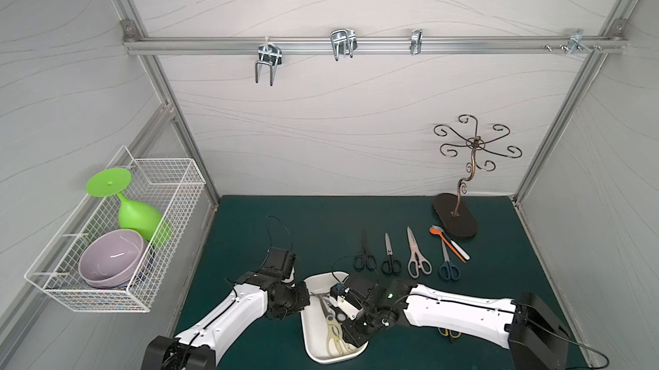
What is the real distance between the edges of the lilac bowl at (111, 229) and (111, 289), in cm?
12.3
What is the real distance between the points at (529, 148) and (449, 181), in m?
0.286
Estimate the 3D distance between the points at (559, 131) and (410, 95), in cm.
49.4
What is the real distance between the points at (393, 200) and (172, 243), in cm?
77.2
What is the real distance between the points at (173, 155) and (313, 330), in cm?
68.4
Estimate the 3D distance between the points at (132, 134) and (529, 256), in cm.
123.4
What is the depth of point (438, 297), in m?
0.559
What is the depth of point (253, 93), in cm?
93.8
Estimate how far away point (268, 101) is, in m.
0.986
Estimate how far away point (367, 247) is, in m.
1.097
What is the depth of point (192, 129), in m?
1.031
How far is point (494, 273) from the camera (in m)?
1.029
